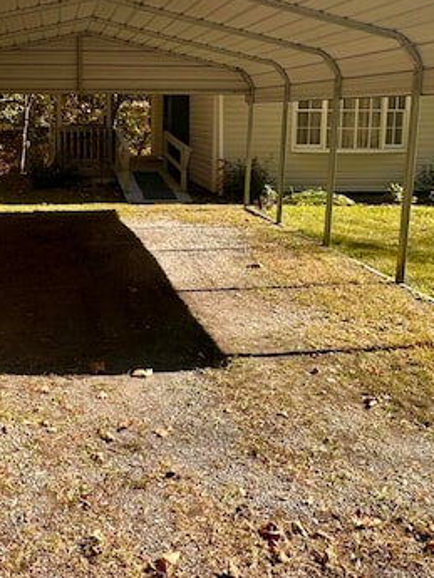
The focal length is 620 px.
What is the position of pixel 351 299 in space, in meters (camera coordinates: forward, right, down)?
(6.65, 1.27, 0.04)

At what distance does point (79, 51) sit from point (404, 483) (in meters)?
9.54

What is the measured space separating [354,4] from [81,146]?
1154 cm

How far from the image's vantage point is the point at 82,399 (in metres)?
4.08

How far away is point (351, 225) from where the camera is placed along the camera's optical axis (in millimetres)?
10677

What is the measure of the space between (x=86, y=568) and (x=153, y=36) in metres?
8.79

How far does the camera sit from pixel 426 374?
491cm

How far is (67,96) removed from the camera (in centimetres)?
1796

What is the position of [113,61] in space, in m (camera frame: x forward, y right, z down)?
(10.94, -1.93, -4.28)

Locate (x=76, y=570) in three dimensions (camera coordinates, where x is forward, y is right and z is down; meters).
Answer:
(2.59, -0.58, 1.08)

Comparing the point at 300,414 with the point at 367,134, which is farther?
the point at 367,134

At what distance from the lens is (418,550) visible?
3.00 m

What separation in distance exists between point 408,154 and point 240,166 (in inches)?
285

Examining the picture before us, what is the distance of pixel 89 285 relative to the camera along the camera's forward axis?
6690mm

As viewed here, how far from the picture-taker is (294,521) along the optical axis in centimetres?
309

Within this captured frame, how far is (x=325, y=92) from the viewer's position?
8581 millimetres

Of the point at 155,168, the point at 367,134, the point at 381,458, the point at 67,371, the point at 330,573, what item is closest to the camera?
the point at 330,573

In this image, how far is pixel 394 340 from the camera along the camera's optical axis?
18.2ft

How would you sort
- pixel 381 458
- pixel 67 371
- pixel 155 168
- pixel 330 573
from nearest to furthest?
pixel 330 573 < pixel 381 458 < pixel 67 371 < pixel 155 168

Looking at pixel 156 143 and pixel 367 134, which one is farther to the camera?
pixel 156 143

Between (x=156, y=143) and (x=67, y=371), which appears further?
(x=156, y=143)

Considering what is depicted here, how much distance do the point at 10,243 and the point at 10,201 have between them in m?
4.69

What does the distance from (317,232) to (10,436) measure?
7.35 m
